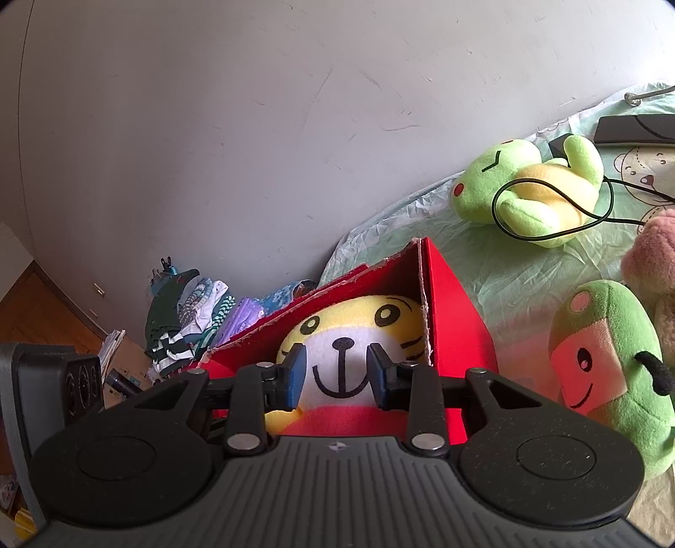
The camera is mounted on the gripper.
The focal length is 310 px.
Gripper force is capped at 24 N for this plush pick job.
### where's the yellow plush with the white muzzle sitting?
It's inside the red box.

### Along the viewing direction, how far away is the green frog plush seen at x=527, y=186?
25.0 cm.

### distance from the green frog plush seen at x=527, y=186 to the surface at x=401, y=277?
15.9 cm.

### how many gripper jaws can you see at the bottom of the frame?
two

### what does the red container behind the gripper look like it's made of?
cardboard

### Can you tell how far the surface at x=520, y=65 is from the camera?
35.2 cm.

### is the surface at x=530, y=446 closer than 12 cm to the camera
Yes.

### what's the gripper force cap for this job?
The gripper force is capped at 24 N.

